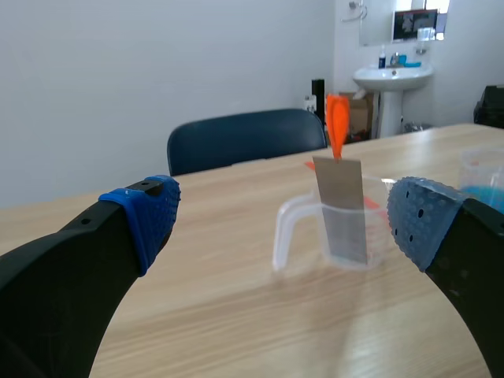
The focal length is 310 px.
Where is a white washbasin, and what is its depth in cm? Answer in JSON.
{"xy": [370, 78], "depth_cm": 218.8}
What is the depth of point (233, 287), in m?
0.343
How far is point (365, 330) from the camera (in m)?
0.279
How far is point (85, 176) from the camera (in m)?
1.162
